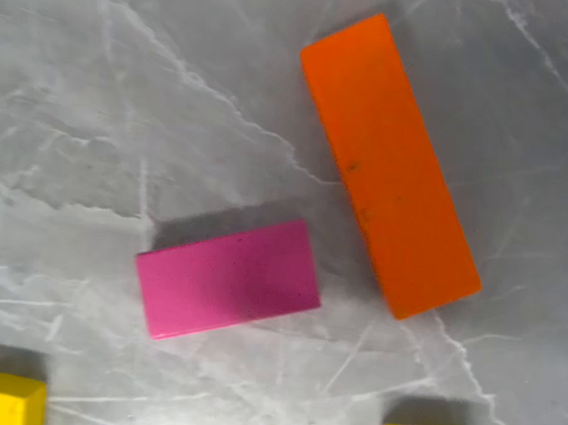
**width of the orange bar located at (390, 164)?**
Close to 30 mm.

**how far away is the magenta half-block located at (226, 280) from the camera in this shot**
142 mm or so.

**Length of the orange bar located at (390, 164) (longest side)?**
My estimate is 89 mm.

